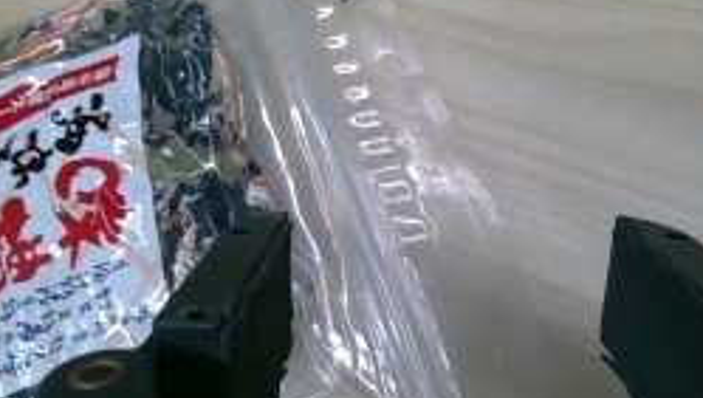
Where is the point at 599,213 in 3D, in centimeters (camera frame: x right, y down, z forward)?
(5.9, 0.3, 14.2)

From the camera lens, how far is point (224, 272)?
0.083 meters

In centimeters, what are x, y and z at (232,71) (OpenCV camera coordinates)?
(-3.6, -3.9, 19.1)

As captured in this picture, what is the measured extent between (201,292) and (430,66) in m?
0.113

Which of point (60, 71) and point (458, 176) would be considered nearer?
point (458, 176)

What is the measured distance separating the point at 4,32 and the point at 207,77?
0.099 m

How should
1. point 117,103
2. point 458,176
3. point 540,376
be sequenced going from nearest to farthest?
point 540,376 → point 458,176 → point 117,103

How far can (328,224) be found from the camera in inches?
6.30

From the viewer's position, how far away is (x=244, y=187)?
6.64 inches

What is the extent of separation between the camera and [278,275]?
0.309ft

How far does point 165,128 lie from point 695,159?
13.8cm

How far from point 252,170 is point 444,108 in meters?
0.055

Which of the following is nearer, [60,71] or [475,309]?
[475,309]

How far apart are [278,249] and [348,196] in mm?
69

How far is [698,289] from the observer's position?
73mm

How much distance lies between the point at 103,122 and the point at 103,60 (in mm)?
26

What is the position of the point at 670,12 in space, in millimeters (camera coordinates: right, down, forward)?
(83, -48, 155)

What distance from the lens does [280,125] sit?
177mm

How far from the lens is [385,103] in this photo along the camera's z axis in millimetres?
171

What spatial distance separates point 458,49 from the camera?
170 mm

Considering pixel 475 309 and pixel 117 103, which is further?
pixel 117 103

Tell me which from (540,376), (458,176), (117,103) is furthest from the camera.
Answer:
(117,103)

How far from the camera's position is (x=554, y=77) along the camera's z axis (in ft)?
0.519
